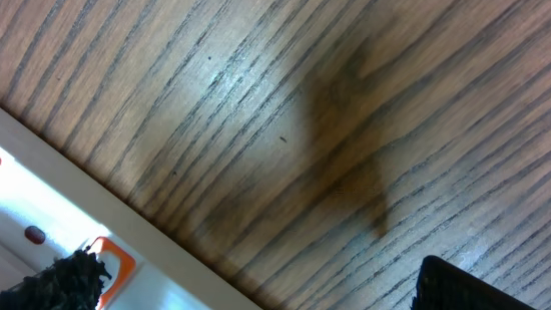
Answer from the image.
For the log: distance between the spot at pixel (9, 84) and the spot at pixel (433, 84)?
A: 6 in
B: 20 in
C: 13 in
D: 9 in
A
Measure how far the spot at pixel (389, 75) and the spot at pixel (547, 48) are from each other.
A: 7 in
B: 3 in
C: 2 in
C
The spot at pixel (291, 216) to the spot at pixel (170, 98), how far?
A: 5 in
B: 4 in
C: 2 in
C
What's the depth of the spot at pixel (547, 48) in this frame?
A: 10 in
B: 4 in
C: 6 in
B
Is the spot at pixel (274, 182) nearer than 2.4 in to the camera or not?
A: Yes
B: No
B
